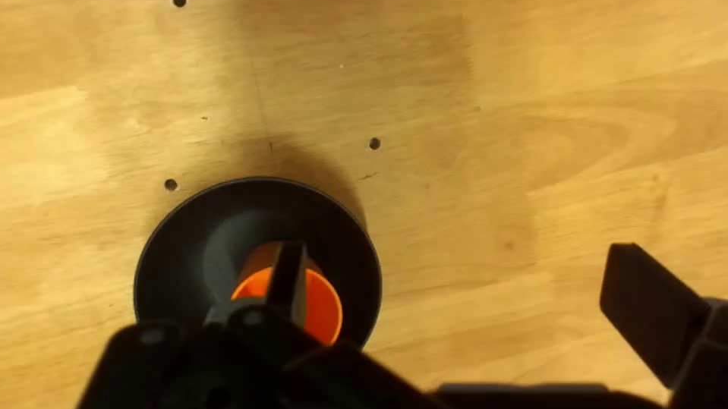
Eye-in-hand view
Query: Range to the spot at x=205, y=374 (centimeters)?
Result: 11.0 cm or so.
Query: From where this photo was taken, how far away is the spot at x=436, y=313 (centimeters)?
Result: I'd say 49.6 cm.
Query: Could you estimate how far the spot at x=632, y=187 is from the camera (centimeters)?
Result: That's 49.5 cm.
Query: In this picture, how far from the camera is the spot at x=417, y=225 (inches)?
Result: Somewhere near 18.5 in.
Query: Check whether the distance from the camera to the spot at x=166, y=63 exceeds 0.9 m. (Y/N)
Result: N
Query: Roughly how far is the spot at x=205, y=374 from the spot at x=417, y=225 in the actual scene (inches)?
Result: Close to 14.5 in.
